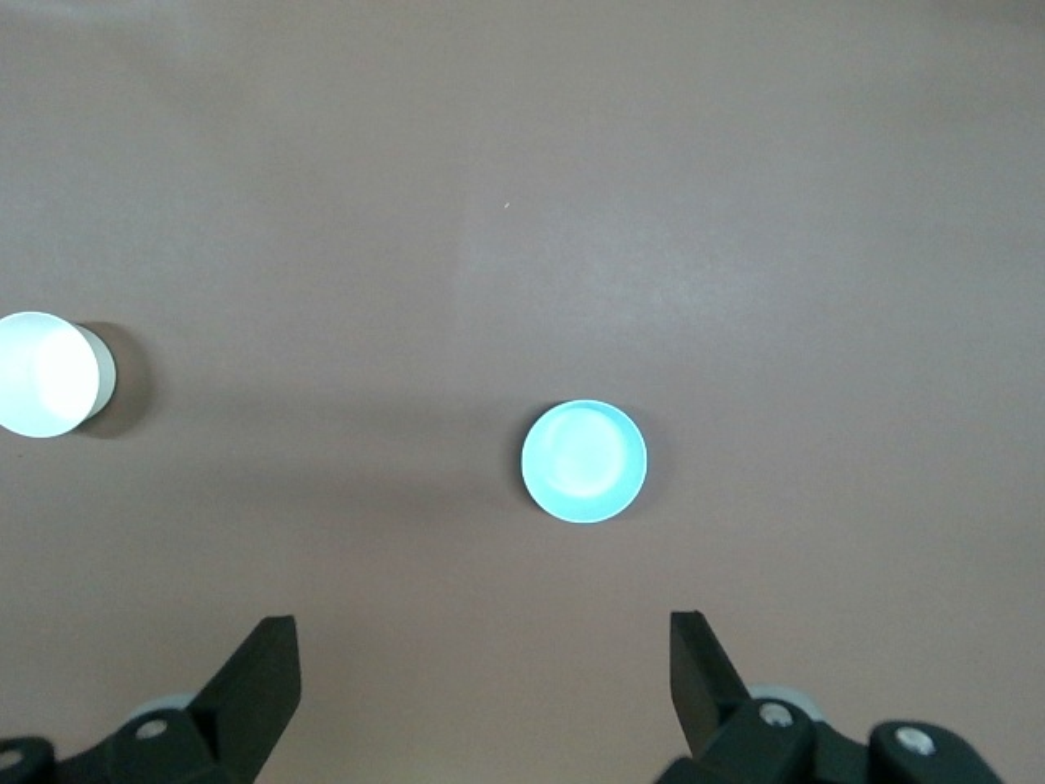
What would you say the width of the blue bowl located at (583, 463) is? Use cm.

About 12.2 cm, judging by the image.

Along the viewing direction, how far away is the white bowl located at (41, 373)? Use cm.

About 61.6 cm.

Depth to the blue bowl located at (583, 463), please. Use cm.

I'd say 63.3 cm.

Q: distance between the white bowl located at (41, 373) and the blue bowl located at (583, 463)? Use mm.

Close to 542 mm.

